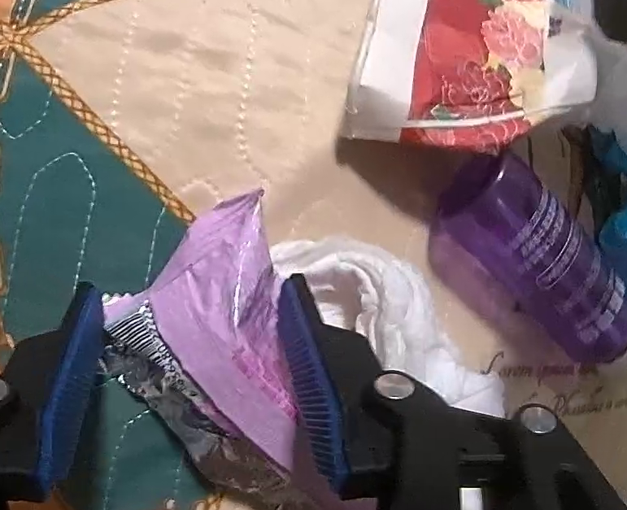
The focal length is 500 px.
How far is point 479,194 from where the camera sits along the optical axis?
0.454 ft

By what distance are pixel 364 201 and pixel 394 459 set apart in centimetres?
9.3

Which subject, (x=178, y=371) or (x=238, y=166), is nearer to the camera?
(x=178, y=371)

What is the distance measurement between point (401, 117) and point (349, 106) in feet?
0.050

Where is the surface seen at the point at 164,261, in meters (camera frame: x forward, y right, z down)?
(0.131, -0.040, 0.002)

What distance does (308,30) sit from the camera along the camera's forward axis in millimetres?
152

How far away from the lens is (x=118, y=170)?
0.129 metres

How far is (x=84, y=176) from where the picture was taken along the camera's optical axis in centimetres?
12.5

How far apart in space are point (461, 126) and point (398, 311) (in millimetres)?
53

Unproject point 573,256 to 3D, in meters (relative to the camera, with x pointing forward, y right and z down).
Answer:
(0.141, 0.081, 0.004)

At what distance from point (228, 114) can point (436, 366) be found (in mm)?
95

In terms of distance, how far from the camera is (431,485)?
0.065 m

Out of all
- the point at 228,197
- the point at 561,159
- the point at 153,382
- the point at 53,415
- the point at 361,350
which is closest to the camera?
the point at 53,415

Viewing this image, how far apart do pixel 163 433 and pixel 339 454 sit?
0.071 metres

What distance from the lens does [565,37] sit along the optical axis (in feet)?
0.458

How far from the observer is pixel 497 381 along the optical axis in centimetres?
15.3

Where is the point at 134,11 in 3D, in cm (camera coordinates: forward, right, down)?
(13.2, -5.3, -7.4)

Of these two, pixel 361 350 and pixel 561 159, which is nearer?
pixel 361 350

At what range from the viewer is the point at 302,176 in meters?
0.146

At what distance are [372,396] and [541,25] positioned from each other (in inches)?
5.39

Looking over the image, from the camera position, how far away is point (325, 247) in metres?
0.140

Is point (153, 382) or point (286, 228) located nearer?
point (153, 382)

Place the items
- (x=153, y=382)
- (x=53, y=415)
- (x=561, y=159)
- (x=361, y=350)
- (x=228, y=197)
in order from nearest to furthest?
(x=53, y=415) → (x=361, y=350) → (x=153, y=382) → (x=228, y=197) → (x=561, y=159)
